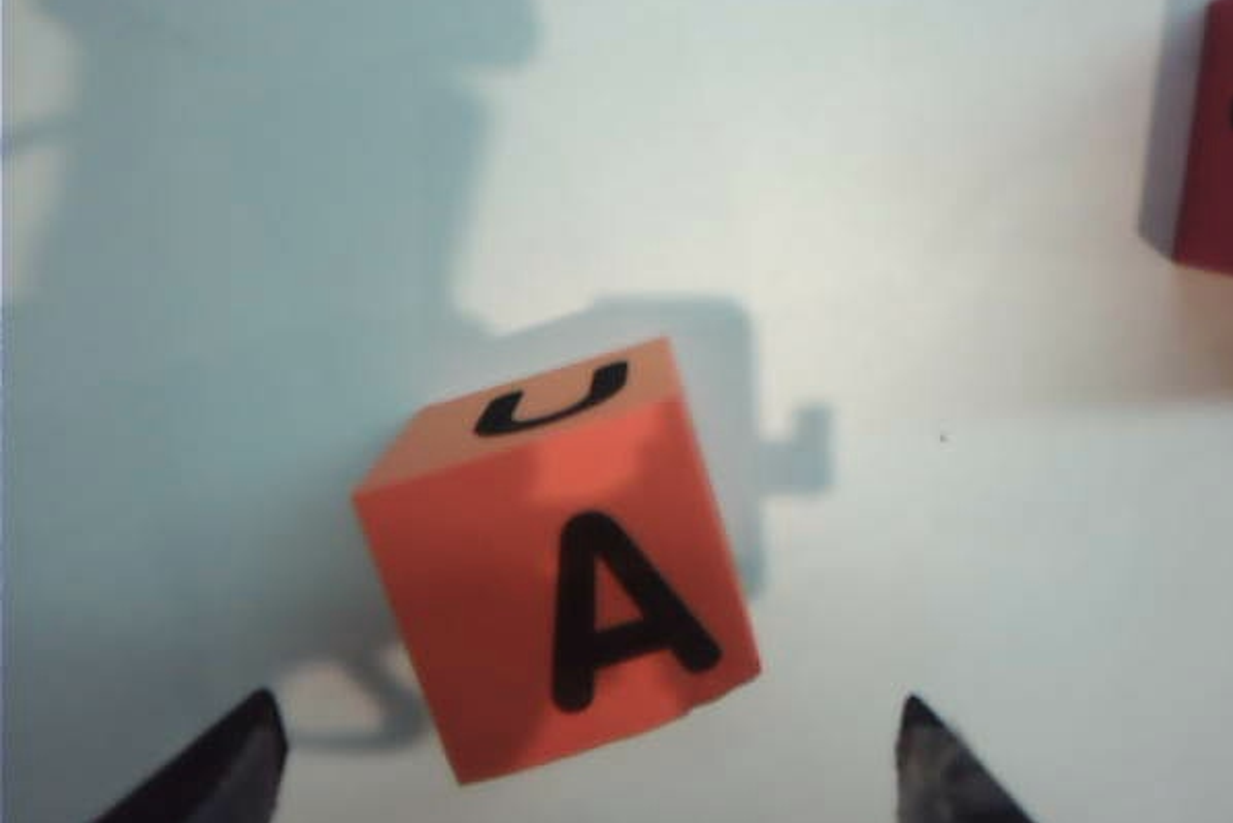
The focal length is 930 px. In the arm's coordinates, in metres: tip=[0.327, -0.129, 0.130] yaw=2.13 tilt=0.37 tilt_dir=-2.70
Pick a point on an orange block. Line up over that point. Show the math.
Orange block: pixel (553, 557)
Spot straight below the gripper: (603, 555)
Gap right in the image ≈ -0.007 m
Gap up in the image ≈ 0.000 m
Image right, in the arm's axes = (cos(yaw), sin(yaw)) = (cos(2.13), sin(2.13)) = (-0.531, 0.848)
Image up, in the arm's axes = (-sin(yaw), cos(yaw)) = (-0.848, -0.531)
Move = gap right × image right + gap up × image up = -0.007 × (-0.531, 0.848) + 0.000 × (-0.848, -0.531) = (0.004, -0.006) m
Target = tip + move = (0.327, -0.129) + (0.004, -0.006) = (0.331, -0.135) m
Distance to move = √(0.004² + (-0.006)²) = 0.007 m
Lined up before the move (within 0.02 m)? 0.007 < 0.02, so yes
